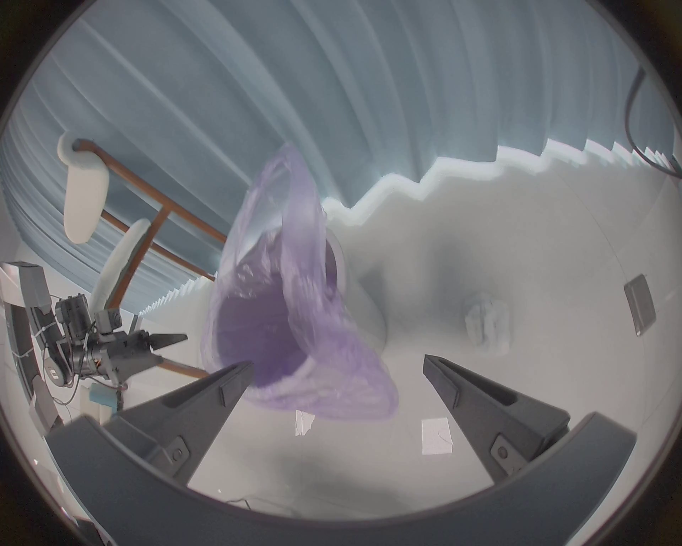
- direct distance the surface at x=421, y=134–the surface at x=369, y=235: 11.8 in
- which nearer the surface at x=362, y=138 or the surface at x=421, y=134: The surface at x=421, y=134
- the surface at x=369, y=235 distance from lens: 19.3 in
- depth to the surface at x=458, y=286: 12.9 in
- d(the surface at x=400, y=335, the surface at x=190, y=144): 28.6 in
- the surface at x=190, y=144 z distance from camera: 14.1 in
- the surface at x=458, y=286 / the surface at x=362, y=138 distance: 17.4 in
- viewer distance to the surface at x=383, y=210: 19.8 in
